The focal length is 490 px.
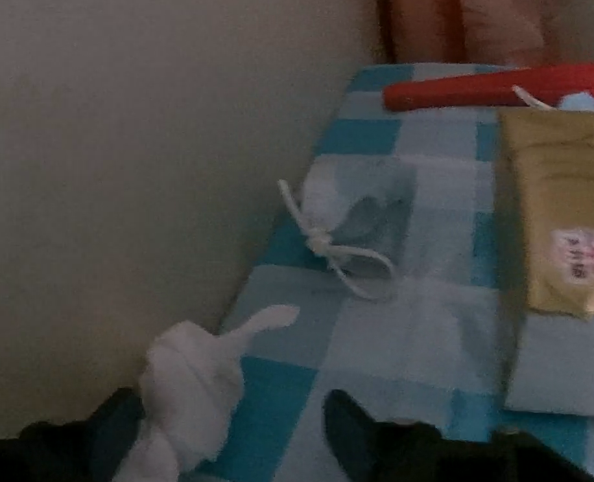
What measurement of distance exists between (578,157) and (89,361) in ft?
0.63

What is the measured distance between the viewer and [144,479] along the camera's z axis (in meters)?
0.13

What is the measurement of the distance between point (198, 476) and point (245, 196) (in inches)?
5.27

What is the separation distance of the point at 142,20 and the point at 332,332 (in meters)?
0.14

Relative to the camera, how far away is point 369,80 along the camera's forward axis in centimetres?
41.3

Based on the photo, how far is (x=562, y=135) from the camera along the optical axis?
0.18 metres

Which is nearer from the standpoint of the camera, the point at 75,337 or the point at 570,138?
the point at 75,337

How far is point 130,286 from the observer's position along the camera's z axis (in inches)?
6.25

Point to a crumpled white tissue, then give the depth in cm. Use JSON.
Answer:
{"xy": [187, 400], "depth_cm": 14.1}

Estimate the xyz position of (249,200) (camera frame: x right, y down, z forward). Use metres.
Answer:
(-0.023, -0.020, 0.241)

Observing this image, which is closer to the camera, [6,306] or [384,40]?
[6,306]

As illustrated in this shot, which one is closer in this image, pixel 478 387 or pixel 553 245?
pixel 553 245

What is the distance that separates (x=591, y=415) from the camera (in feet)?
0.46

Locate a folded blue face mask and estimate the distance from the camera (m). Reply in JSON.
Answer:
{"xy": [351, 218], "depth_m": 0.211}

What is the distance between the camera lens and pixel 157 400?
0.14 meters

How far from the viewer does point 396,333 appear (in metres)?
0.19

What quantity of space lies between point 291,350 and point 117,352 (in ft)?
0.24

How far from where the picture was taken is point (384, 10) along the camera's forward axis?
0.53m

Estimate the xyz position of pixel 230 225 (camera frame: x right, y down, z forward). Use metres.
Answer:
(-0.031, -0.007, 0.225)
